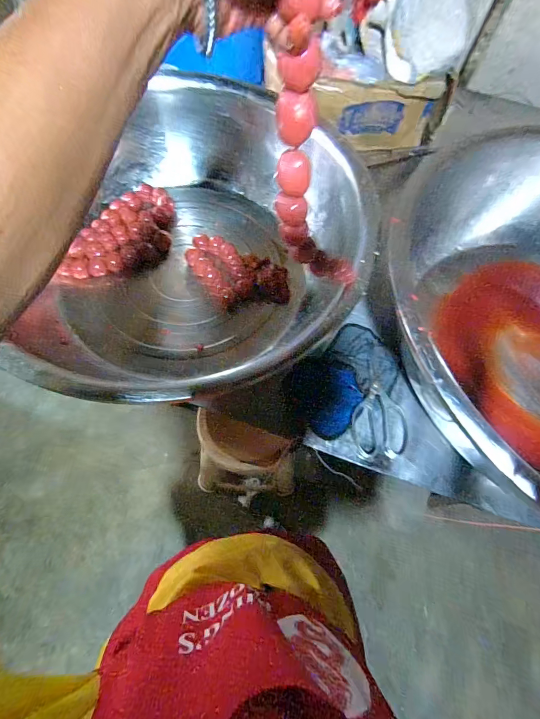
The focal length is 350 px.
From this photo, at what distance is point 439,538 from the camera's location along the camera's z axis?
1198 mm

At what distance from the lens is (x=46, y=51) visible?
0.153 metres

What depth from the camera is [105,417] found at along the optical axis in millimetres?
1308

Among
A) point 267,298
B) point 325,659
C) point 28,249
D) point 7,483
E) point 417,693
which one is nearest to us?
point 28,249

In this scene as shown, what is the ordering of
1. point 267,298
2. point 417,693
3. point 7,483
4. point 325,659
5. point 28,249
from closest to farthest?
point 28,249 < point 325,659 < point 267,298 < point 417,693 < point 7,483

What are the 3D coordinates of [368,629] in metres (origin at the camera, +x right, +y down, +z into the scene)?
(0.315, 0.866, 1.107)

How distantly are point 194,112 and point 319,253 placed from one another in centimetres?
47.8

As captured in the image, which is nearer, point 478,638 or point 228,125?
point 228,125

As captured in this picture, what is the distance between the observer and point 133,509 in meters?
1.198

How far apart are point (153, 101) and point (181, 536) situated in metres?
1.227

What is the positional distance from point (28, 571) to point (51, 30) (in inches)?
55.07

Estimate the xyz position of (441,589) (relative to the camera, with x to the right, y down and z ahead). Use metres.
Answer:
(0.576, 0.774, 1.158)

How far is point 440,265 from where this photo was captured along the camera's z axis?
2.396ft

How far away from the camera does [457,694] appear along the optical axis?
3.389 feet

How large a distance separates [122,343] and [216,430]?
1.256 ft

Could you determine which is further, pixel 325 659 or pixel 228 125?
pixel 228 125

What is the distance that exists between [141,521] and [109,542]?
0.111m

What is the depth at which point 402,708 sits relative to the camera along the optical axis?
3.284ft

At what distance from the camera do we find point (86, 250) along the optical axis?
677 mm

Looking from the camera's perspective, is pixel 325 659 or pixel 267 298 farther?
pixel 267 298

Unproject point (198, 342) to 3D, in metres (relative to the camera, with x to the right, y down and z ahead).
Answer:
(-0.134, -0.031, 0.643)

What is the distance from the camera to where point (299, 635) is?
1.005 feet

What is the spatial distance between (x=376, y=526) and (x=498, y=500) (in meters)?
0.780
